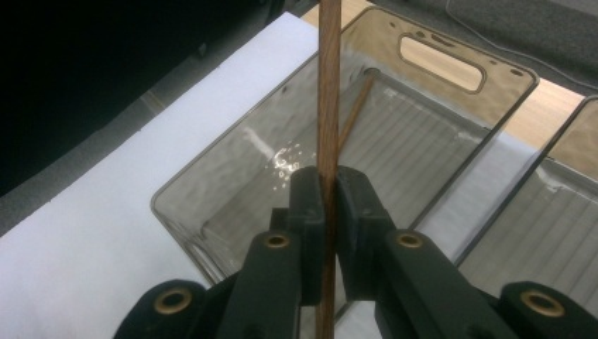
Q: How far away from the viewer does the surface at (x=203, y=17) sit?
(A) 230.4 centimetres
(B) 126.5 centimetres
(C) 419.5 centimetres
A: (B)
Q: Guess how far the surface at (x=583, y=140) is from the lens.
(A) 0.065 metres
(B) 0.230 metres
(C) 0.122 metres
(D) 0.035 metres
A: (B)
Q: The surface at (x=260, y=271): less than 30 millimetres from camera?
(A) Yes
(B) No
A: (B)
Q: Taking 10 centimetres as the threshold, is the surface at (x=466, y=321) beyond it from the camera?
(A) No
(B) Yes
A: (A)
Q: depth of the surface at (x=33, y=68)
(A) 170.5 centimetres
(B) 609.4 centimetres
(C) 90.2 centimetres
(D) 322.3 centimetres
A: (C)
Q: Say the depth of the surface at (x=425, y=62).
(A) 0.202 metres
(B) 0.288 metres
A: (B)
